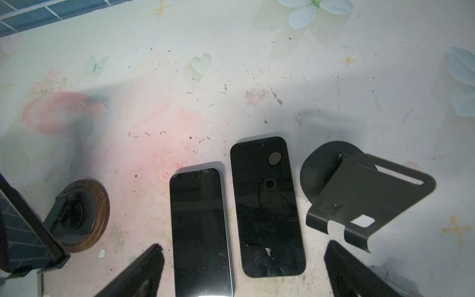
required jaw opening for the phone at pixel x=273, y=255 (millimeters)	71
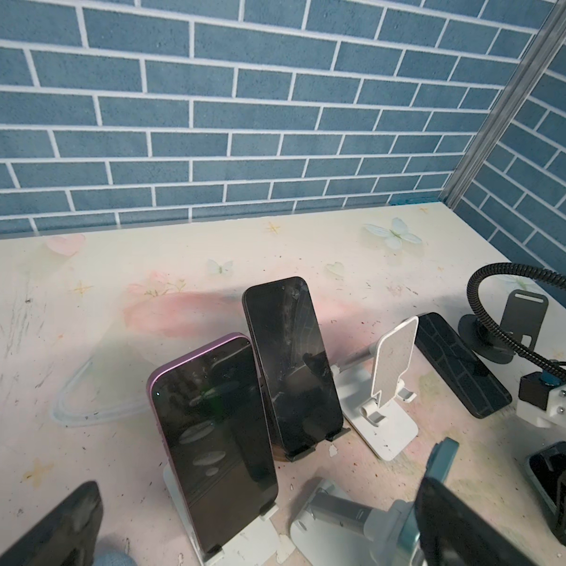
required jaw opening for the purple-edged phone at pixel x=203, y=390 (millimeters)	72
